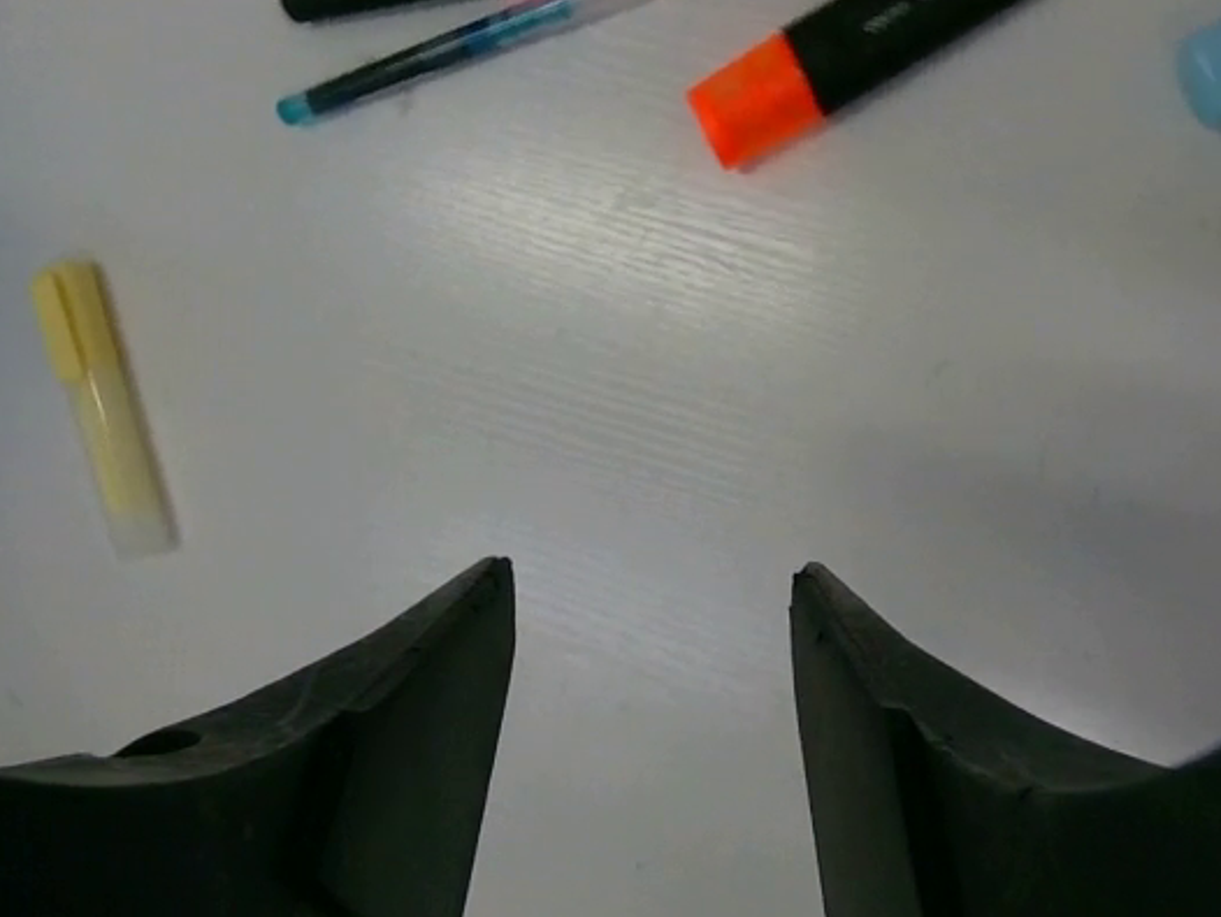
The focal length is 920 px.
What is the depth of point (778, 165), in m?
0.270
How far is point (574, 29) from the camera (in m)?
0.281
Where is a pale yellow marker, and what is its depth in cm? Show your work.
Pixel: (84, 349)
Edges: (60, 266), (144, 553)
Span in the image = √((144 - 60)² + (553 - 266)²) = 299 px
True span ≈ 11.7 cm
Distance = focal length × true span / span in the image = 920 × 11.7 / 299 = 36.0 cm
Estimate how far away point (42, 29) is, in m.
0.340
